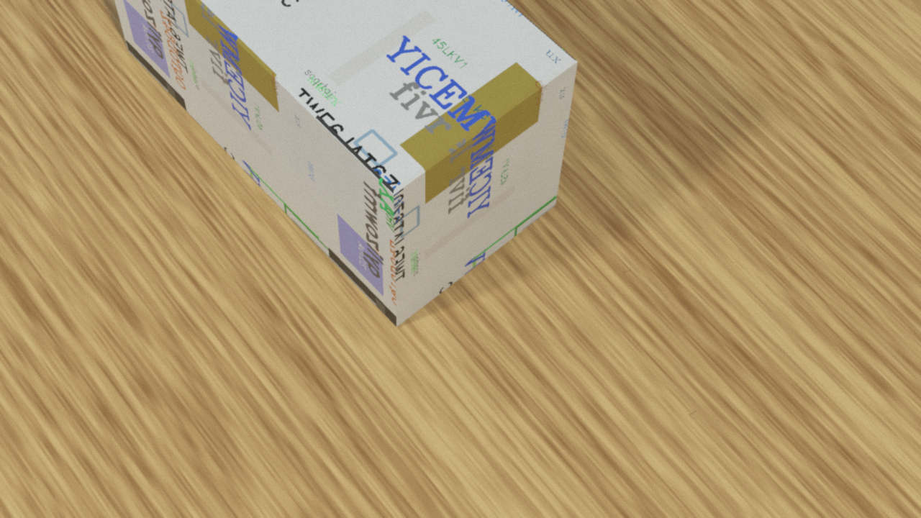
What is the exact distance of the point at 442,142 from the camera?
359mm

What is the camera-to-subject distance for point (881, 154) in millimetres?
446

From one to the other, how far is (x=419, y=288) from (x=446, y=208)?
0.033 metres

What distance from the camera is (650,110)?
0.452 m

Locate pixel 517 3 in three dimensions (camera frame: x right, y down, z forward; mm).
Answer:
(18, -82, 472)

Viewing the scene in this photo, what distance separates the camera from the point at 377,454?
1.288ft

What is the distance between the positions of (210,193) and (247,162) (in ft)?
0.048

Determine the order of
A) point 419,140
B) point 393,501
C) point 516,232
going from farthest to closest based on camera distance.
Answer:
1. point 516,232
2. point 393,501
3. point 419,140

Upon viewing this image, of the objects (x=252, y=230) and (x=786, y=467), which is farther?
(x=252, y=230)

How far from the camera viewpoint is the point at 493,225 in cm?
41.0

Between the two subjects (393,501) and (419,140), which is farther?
(393,501)

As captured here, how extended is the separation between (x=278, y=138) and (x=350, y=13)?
1.58 inches

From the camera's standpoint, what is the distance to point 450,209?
382 mm

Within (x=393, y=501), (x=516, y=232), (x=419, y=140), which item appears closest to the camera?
(x=419, y=140)

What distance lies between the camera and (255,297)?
1.364 ft

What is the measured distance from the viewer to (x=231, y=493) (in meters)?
0.386

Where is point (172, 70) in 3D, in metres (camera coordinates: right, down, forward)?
(-0.085, -0.056, 0.433)

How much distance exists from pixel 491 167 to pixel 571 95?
0.029 m

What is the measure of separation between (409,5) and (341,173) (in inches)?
1.90

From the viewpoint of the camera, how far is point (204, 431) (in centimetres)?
39.5

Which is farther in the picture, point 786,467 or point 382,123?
point 786,467

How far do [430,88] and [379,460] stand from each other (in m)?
0.101

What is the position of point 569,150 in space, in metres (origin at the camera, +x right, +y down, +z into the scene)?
(0.033, -0.033, 0.444)
